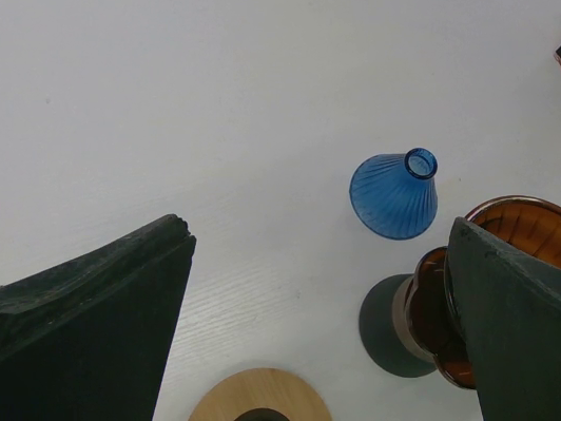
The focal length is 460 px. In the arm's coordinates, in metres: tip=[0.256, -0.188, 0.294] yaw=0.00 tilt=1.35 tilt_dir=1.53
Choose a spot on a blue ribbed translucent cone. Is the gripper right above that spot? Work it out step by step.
Blue ribbed translucent cone: pixel (392, 180)
Going straight down, the gripper lands at: (266, 332)
Gap right in the picture: about 0.103 m
Gap up in the picture: about 0.130 m
Picture right, in the arm's axes = (cos(yaw), sin(yaw)) = (cos(0.00), sin(0.00)) = (1.000, 0.000)
Picture up, in the arm's axes = (-sin(yaw), cos(yaw)) = (0.000, 1.000)
Move = gap right * picture right + gap up * picture up = 0.103 * (1.000, 0.000) + 0.130 * (0.000, 1.000) = (0.103, 0.130) m
Goal = tip + move = (0.256, -0.188) + (0.103, 0.130) = (0.359, -0.058) m
Distance to move = sqrt(0.103^2 + 0.130^2) = 0.166 m
Lined up (within 0.02 m)? 0.166 >= 0.02, so no
